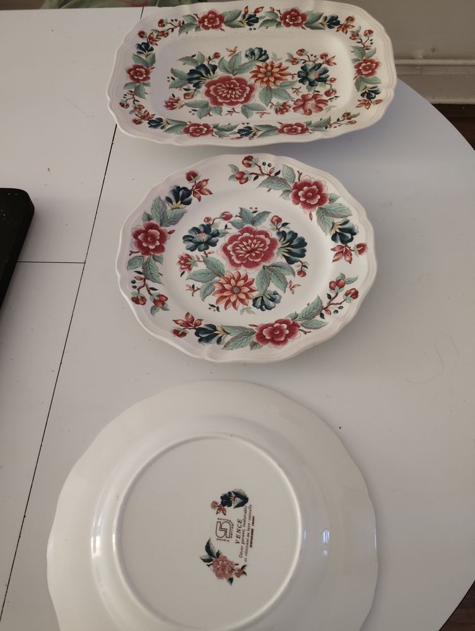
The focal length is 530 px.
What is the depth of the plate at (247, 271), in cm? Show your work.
Edge pixels: (115, 261), (376, 261)
Actual span: about 25.2 cm
Span in the image = 376 - 115 = 261 px
Depth = focal length * actual span / span in the image = 530 * 25.2 / 261 = 51.2 cm
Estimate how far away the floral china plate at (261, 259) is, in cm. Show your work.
Edge pixels: (116, 258), (376, 259)
Actual span: about 25.1 cm
Span in the image = sqrt((376 - 116)^2 + (259 - 258)^2) = 260 px
Depth = focal length * actual span / span in the image = 530 * 25.1 / 260 = 51.2 cm
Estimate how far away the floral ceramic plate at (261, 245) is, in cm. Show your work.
Edge pixels: (115, 262), (376, 260)
Actual span: about 25.2 cm
Span in the image = sqrt((376 - 115)^2 + (262 - 260)^2) = 261 px
Depth = focal length * actual span / span in the image = 530 * 25.2 / 261 = 51.2 cm
